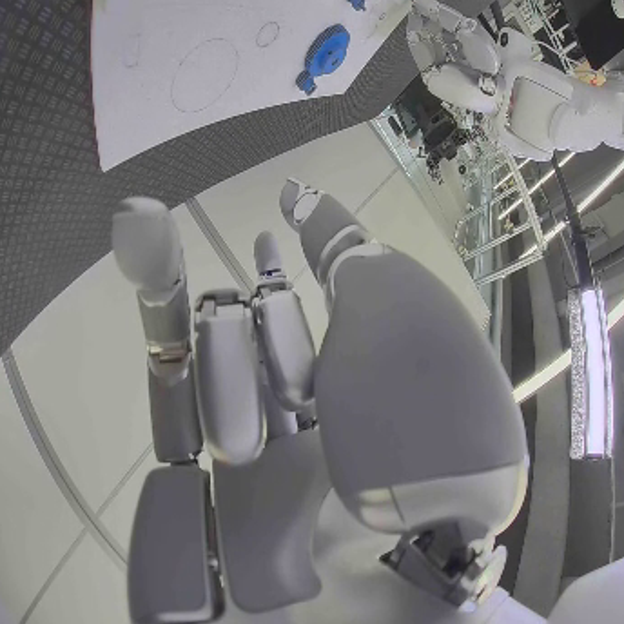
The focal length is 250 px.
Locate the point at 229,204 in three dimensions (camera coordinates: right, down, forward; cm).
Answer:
(-38.6, -38.8, 104.7)

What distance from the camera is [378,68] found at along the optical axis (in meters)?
0.370

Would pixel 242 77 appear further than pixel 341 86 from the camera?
No

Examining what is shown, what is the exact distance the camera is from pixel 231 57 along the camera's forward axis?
15.9cm

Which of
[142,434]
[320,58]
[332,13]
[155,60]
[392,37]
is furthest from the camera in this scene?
[142,434]

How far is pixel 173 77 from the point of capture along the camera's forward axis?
13.6 centimetres

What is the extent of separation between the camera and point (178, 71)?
136 mm

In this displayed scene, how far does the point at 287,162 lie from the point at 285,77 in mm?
1013

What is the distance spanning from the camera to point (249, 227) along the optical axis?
1082mm

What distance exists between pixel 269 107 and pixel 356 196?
3.567 feet

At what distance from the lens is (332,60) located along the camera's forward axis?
0.229 meters

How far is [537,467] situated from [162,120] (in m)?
2.718

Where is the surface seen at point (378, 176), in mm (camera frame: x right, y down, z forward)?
(388, -644, 1323)

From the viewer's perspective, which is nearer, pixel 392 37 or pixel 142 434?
pixel 392 37

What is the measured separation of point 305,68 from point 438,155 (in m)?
2.131

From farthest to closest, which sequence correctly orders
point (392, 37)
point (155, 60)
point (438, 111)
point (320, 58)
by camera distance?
point (438, 111)
point (392, 37)
point (320, 58)
point (155, 60)

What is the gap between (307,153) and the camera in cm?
118.2

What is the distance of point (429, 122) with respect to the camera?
157.0 centimetres

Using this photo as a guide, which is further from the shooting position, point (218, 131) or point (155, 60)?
point (218, 131)

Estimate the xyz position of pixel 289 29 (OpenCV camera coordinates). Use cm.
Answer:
(-2.8, -21.3, 17.0)

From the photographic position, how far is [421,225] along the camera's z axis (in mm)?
1337

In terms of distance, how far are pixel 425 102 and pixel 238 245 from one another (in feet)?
5.647

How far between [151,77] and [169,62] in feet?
0.051
